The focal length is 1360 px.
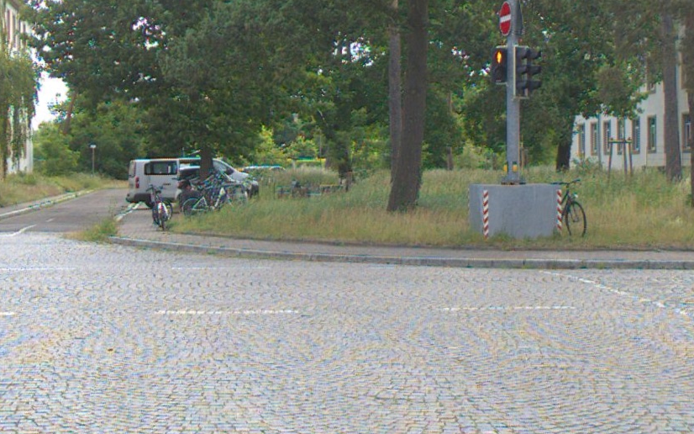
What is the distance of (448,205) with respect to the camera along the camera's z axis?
107 feet

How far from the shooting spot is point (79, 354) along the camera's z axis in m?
11.0

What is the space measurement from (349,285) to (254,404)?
8276 mm

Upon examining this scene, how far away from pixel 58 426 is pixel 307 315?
6.18 m

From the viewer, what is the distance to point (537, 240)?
79.5ft

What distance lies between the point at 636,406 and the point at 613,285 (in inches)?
330

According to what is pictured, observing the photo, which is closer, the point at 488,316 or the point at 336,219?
the point at 488,316

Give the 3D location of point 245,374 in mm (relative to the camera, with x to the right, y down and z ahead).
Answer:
(-742, 1098, 9944)

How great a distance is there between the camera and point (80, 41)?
43049 mm

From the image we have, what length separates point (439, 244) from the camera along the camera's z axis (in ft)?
80.6

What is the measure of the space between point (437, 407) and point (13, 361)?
374 cm

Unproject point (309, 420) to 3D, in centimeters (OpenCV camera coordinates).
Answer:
(-23, 115, 812)

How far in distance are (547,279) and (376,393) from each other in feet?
29.3

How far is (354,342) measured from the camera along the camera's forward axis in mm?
11831

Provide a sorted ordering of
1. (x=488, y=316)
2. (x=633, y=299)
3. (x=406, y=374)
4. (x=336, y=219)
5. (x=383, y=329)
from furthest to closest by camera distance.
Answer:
(x=336, y=219) → (x=633, y=299) → (x=488, y=316) → (x=383, y=329) → (x=406, y=374)

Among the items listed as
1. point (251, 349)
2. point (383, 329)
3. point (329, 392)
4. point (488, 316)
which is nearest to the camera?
point (329, 392)

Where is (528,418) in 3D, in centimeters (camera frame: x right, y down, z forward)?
(109, 116, 834)

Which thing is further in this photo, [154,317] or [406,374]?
[154,317]

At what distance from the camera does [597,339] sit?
12068mm

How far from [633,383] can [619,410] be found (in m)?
1.18

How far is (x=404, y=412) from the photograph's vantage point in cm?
850

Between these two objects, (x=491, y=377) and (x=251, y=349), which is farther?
(x=251, y=349)

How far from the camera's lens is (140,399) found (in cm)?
891
